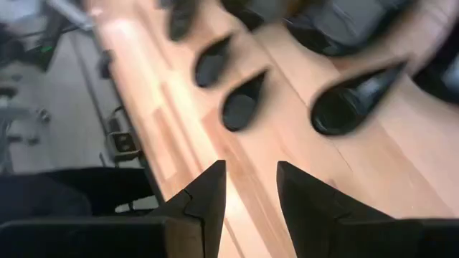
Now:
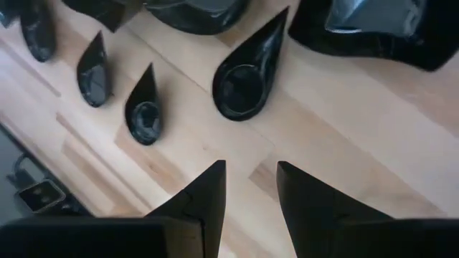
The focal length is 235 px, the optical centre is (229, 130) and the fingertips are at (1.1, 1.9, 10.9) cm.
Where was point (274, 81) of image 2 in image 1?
[370, 112]
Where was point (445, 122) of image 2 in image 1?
out of view
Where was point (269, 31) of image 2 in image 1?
[380, 72]
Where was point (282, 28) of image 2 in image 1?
[397, 73]
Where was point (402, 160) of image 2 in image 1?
out of view
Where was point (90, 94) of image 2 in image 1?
[200, 75]
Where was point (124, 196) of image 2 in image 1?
[188, 167]
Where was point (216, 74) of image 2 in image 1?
[318, 91]
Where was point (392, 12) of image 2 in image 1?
out of view
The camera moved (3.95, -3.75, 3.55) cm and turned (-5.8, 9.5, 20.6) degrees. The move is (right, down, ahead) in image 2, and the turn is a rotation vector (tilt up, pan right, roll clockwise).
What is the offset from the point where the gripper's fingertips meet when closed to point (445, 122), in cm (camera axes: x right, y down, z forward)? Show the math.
Match in image 1: out of view, so can't triangulate
Depth by eye ≈ 15.6 cm
Right of the camera ≈ 14.5 cm
Down from the camera ≈ -0.5 cm
From the fingertips = (right, down, depth) − fingertips = (14.5, -0.5, 15.6) − (1.1, 1.9, 10.9) = (13.4, -2.4, 4.7) cm
Between the fingers? no
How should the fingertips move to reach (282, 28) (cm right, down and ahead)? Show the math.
Match in image 1: (397, 73)
Lens distortion: small
Corrected for the turn = (397, 73) rotated by (5.8, -9.5, -20.6) degrees = (318, 7)
Shift in x = 318 − 282 = 36 px
Pixels from centre = 318 − 229 = 89 px
Depth = (focal length × move right − pixels from centre × move ahead) ÷ shift = (235 × 3.95 − 89 × 3.55) ÷ 36 = (928.25 − 315.95) ÷ 36 = 612.3 ÷ 36 = 17.0 cm
Right of the camera = (x − centre x) × depth ÷ focal length = (282 − 229) × 17.0 ÷ 235 = 3.8 cm
Down from the camera = (y − centre y) × depth ÷ focal length = (28 − 130) × 17.0 ÷ 235 = -7.4 cm
From the fingertips = (right, down, depth) − fingertips = (3.8, -7.4, 17.0) − (1.1, 1.9, 10.9) = (2.7, -9.3, 6.1) cm
Between the fingers? no
